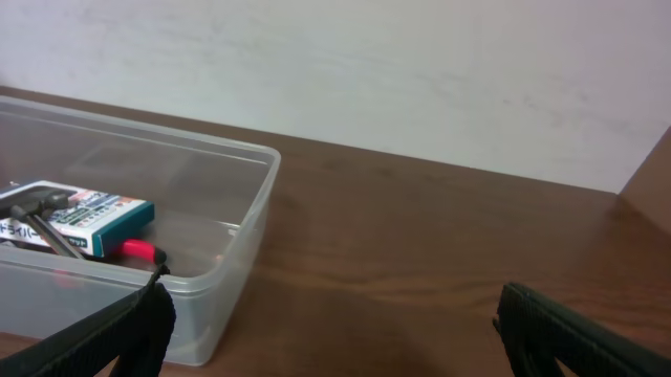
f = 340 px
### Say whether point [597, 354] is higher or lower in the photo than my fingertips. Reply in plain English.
In the photo, point [597, 354] appears lower than the fingertips.

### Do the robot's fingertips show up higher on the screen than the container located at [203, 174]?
No.

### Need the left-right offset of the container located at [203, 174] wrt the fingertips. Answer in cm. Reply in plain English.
The lateral move that lines the hand up with the container located at [203, 174] is 13.4 centimetres to the left.

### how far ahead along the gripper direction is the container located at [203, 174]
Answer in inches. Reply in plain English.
The approach depth from the fingertips to the container located at [203, 174] is about 9.9 inches.

